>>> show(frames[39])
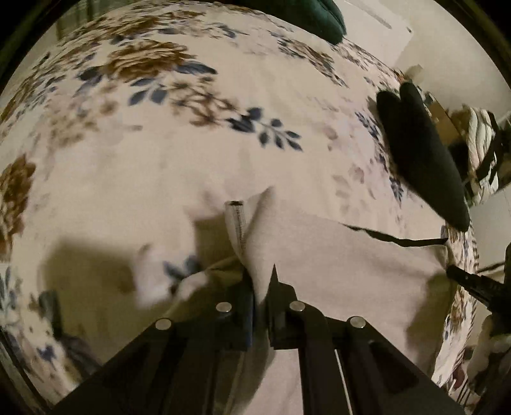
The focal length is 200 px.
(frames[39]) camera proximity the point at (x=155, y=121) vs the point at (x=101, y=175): point at (x=101, y=175)
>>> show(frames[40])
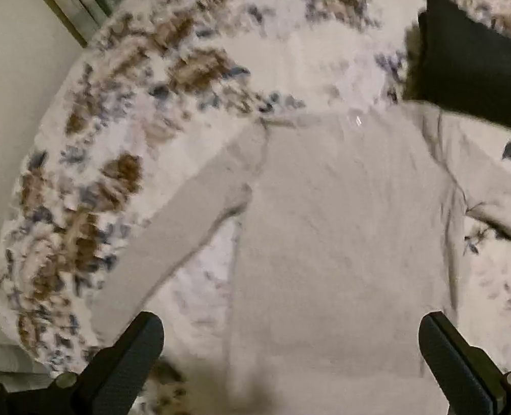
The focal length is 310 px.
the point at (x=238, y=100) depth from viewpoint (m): 0.545
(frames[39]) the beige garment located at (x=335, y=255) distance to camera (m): 0.164
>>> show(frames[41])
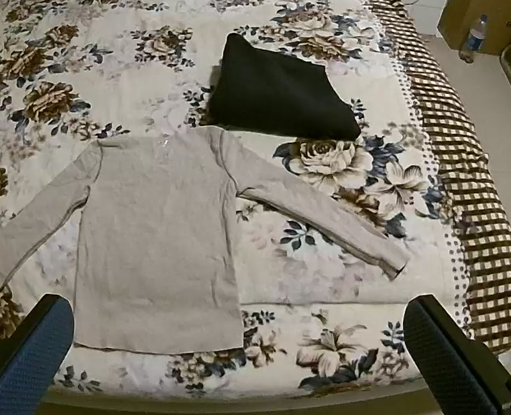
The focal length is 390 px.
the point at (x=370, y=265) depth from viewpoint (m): 0.809
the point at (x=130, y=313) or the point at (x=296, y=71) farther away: point at (x=296, y=71)
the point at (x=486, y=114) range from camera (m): 1.817
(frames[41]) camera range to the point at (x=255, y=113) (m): 0.924
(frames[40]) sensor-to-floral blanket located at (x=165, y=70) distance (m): 0.658
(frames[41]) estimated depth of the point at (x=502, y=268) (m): 0.808
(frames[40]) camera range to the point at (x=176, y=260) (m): 0.453
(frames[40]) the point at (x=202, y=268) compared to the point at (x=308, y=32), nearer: point at (x=202, y=268)
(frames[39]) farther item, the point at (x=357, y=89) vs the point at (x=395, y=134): point at (x=357, y=89)
